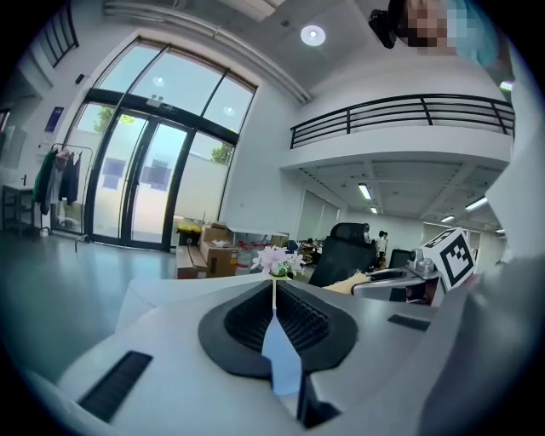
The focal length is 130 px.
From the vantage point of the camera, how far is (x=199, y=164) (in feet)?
7.39

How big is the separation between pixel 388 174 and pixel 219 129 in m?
3.99

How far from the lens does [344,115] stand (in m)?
2.11

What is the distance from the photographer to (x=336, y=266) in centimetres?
94.0

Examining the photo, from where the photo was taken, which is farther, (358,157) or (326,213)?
(326,213)

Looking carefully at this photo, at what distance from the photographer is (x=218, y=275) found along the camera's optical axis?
169.5cm

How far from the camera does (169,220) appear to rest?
1976 mm

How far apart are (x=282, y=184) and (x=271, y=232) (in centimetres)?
128.0

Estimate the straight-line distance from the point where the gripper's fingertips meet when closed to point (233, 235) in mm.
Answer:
2136

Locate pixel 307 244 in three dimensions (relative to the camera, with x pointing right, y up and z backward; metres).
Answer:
(1.185, -0.940, -4.192)

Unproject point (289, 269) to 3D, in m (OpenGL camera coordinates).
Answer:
(0.064, -0.204, -0.474)

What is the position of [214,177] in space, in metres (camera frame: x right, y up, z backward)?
(-1.211, 0.819, -2.469)

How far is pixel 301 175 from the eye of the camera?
367.1cm

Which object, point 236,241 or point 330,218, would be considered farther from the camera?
point 330,218

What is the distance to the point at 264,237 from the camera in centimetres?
263.0

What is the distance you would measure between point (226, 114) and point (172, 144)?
1.40 meters

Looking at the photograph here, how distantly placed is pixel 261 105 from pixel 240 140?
4.007 ft

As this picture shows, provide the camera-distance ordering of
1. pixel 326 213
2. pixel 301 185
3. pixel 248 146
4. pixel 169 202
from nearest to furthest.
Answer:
pixel 169 202, pixel 248 146, pixel 301 185, pixel 326 213

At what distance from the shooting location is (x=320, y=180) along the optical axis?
405.6 cm

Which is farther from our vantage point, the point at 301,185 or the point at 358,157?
the point at 301,185

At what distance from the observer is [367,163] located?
6.603ft

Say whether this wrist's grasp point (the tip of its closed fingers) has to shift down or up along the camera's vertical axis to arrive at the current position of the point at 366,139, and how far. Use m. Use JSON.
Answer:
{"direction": "up", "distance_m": 1.337}

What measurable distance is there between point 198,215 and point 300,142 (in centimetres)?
296.0

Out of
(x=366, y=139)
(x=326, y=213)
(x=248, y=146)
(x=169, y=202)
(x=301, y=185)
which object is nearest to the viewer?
(x=366, y=139)

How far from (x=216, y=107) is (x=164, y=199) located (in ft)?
7.37

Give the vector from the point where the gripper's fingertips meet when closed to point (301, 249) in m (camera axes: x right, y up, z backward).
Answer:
(0.932, -0.983, -3.904)

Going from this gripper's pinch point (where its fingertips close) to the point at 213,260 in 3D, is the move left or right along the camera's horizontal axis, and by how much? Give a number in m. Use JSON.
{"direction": "left", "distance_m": 0.838}
